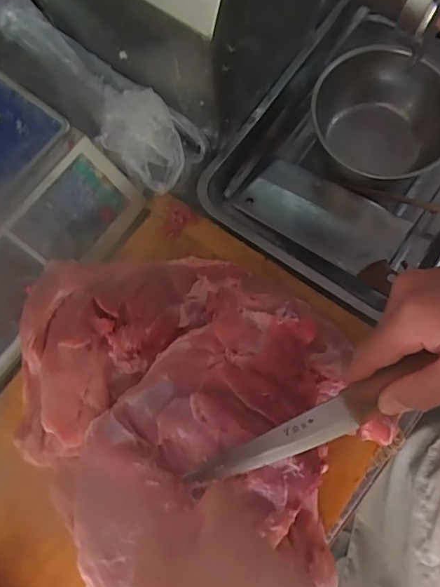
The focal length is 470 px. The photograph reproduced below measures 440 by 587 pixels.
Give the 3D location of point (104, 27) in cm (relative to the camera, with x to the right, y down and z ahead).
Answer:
(-12.0, -27.7, 50.8)

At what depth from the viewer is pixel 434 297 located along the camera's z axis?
0.280 meters

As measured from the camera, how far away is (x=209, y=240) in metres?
0.535

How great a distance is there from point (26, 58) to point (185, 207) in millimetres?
247

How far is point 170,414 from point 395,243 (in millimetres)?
342

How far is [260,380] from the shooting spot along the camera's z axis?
15.12 inches

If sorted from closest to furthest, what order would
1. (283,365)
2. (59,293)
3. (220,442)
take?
(220,442)
(283,365)
(59,293)

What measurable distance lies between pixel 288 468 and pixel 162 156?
14.09 inches

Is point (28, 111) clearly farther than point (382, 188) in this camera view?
No

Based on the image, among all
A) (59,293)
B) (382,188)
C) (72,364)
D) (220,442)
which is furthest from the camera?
(382,188)

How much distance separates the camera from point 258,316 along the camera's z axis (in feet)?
1.367

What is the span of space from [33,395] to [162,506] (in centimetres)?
19.7

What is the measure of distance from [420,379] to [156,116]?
15.01 inches

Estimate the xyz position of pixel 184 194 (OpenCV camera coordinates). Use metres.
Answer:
(-0.043, -0.120, 0.579)

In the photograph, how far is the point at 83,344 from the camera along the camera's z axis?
0.446 meters

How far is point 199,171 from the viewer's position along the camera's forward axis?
22.91 inches

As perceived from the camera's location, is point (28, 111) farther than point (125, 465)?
Yes

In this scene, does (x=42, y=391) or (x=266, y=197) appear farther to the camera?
(x=266, y=197)

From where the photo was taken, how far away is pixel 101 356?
43.8 cm

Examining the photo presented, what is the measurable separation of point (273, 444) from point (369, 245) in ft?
1.043

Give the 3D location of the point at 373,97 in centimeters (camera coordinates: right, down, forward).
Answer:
(19.5, -24.8, 60.4)

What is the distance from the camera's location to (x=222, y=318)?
1.403ft

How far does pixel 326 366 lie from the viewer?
399 mm
